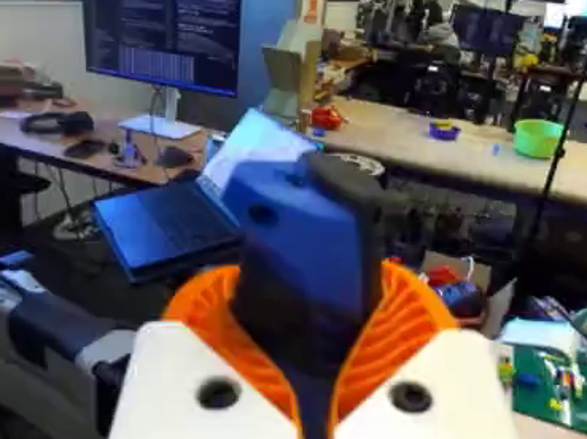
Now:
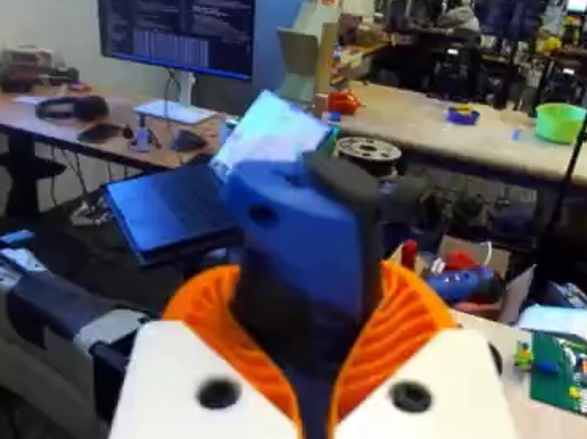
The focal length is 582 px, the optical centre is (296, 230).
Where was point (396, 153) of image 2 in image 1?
[380, 168]
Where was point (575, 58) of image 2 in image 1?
[551, 74]
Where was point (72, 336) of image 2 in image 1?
[74, 356]
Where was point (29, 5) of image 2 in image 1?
[13, 20]
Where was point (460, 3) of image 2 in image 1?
[440, 20]
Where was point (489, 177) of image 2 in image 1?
[469, 191]
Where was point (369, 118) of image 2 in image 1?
[353, 133]
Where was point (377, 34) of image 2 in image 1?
[359, 49]
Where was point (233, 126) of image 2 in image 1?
[219, 142]
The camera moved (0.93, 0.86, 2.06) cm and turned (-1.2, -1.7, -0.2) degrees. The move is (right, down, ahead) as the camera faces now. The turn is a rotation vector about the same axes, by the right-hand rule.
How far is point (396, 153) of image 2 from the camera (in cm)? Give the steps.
In image 1: (380, 168)
Lens distortion: small
Without the rotation = (380, 168) rotated by (1.2, 1.7, 0.2) degrees = (398, 156)
Parallax in y = 156 - 153 = 3 px, too small to triangulate
Depth: about 170.7 cm
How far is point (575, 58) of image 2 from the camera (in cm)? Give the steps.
In image 1: (551, 74)
Lens distortion: small
Without the rotation = (551, 74) rotated by (1.2, 1.7, 0.2) degrees = (574, 60)
Parallax in y = 60 - 58 = 2 px, too small to triangulate
Depth: about 298.3 cm
